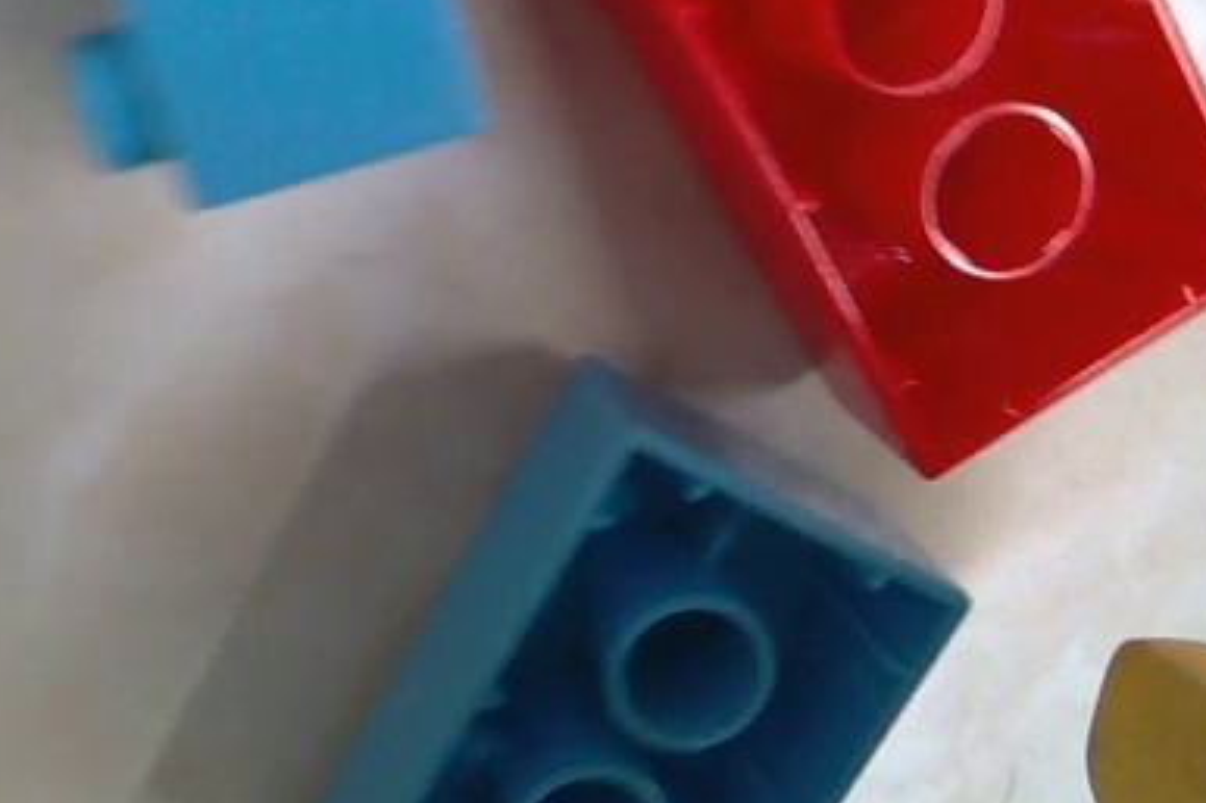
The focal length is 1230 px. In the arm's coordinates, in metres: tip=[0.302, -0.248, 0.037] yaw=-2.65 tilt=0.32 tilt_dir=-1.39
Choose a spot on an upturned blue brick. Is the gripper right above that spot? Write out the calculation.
Upturned blue brick: at (595, 735)
Spot straight below the gripper: (486, 675)
Offset right in the image ~ 0.008 m
Offset up in the image ~ -0.006 m
Image right, in the arm's axes = (cos(yaw), sin(yaw)) = (cos(-2.65), sin(-2.65)) = (-0.882, -0.472)
Image up, in the arm's axes = (-sin(yaw), cos(yaw)) = (0.472, -0.882)
Move = offset right * image right + offset up * image up = 0.008 * (-0.882, -0.472) + (-0.006) * (0.472, -0.882) = (-0.010, 0.002) m
New position = tip + move = (0.302, -0.248) + (-0.010, 0.002) = (0.292, -0.246) m
Distance to move = sqrt((-0.010)**2 + 0.002**2) = 0.010 m
Lined up (within 0.02 m)? 0.010 < 0.02, so yes
